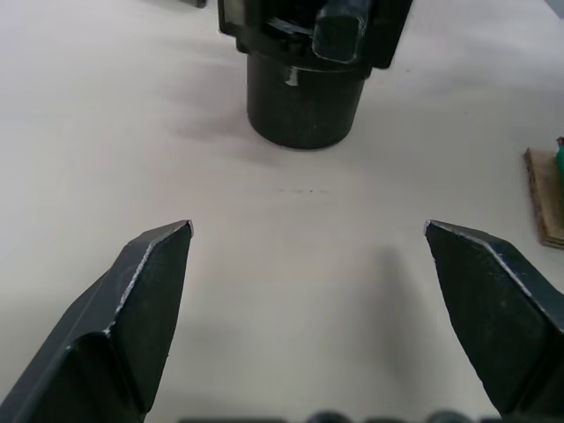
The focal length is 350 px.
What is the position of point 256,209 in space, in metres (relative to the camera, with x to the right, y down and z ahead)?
(-0.008, 0.000, 0.121)

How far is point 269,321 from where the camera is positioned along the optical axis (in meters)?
0.096

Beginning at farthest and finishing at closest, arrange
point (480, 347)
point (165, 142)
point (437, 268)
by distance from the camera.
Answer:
point (165, 142) > point (437, 268) > point (480, 347)

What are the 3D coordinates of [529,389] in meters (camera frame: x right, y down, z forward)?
(0.046, 0.033, 0.062)

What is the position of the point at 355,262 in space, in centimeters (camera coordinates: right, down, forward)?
(2.4, 1.7, 11.1)

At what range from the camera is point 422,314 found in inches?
3.93

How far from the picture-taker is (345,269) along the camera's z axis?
10.9 centimetres

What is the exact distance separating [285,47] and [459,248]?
0.072 metres

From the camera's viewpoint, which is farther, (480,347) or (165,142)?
(165,142)

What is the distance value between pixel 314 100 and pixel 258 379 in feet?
0.295

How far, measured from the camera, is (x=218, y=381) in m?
0.083

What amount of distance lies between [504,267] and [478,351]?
0.068ft

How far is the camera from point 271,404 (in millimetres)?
82

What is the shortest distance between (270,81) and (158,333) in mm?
88

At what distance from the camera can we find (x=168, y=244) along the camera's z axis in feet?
0.259

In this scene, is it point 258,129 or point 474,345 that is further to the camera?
point 258,129

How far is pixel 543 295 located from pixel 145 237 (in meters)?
0.080

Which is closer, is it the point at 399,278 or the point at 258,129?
the point at 399,278

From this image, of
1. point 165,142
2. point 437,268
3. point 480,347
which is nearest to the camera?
point 480,347

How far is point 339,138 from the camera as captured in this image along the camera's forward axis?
144 mm

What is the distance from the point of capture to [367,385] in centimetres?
8.7

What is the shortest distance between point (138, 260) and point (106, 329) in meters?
0.016

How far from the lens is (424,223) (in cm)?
12.2
